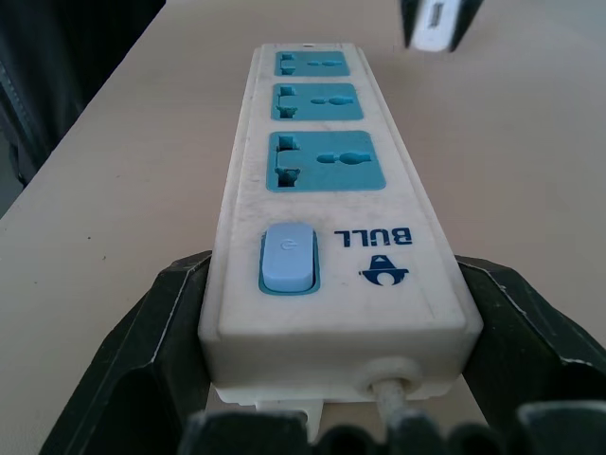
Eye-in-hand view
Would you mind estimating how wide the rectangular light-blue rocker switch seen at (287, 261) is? 10 mm
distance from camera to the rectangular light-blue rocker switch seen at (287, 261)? 76 mm
